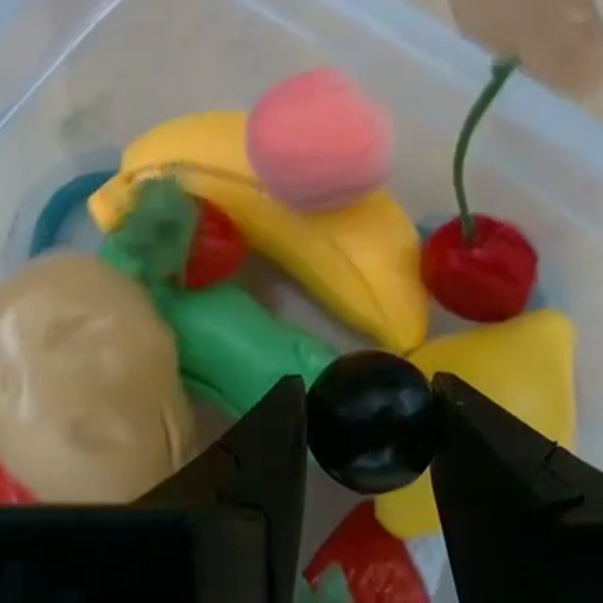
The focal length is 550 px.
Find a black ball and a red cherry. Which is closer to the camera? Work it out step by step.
Black ball: pixel (376, 416), depth ≈ 8.9 cm
Red cherry: pixel (480, 272), depth ≈ 11.9 cm
Depths: 8.9 < 11.9
Answer: black ball
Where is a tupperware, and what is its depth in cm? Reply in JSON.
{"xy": [54, 73], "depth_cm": 19.4}
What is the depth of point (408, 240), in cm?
12.6
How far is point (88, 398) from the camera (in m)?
0.100
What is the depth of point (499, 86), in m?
0.177
